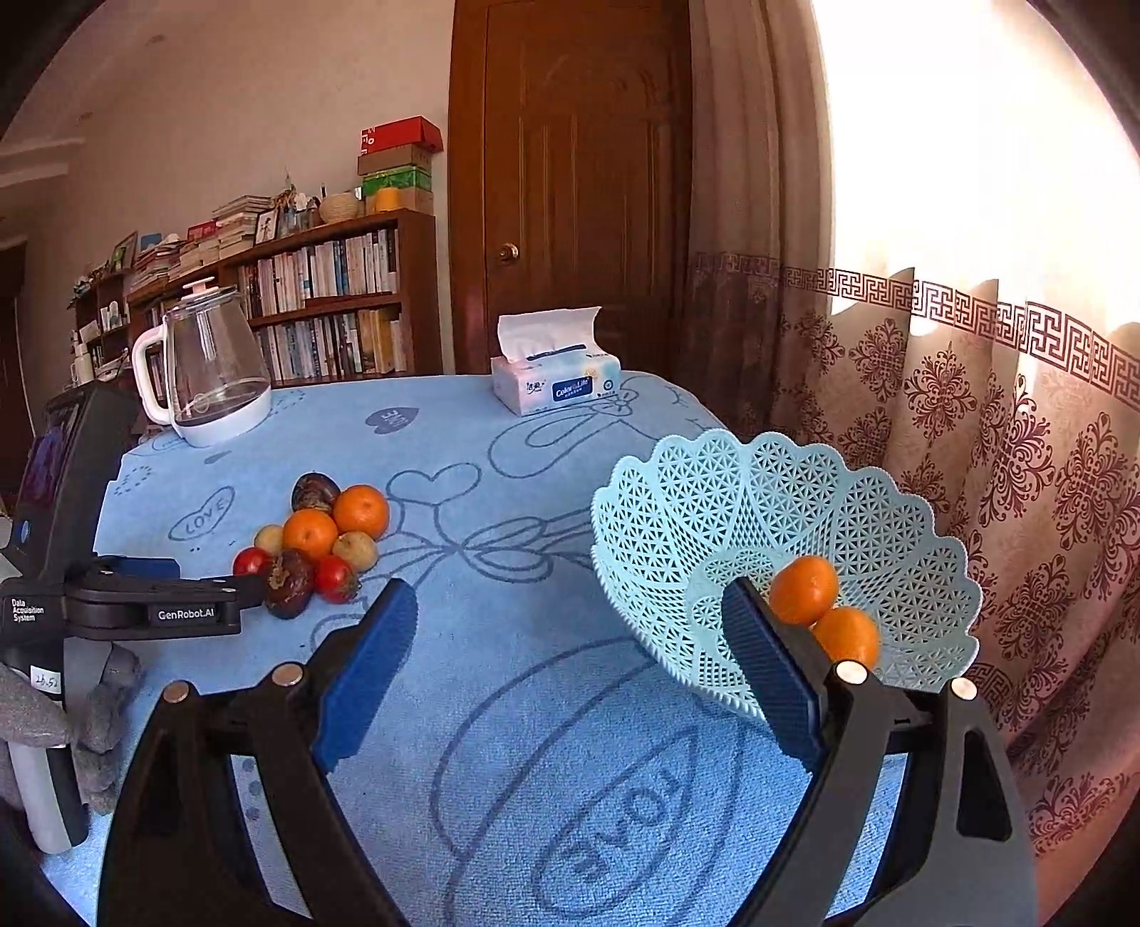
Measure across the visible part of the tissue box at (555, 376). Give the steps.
Physical size: about 5.9 cm
Opposite edges: (553, 353), (559, 406)
Size in pixels = sqrt((559 - 553)^2 + (406 - 353)^2) = 53 px
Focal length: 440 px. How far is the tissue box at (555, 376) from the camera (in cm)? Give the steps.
Depth = focal length * physical size / size in pixels = 440 * 5.9 / 53 = 49.0 cm
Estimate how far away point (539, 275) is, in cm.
134.4
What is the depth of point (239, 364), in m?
0.431
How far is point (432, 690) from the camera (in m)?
0.176
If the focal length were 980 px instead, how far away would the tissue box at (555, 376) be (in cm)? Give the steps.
Depth = focal length * physical size / size in pixels = 980 * 5.9 / 53 = 109.1 cm
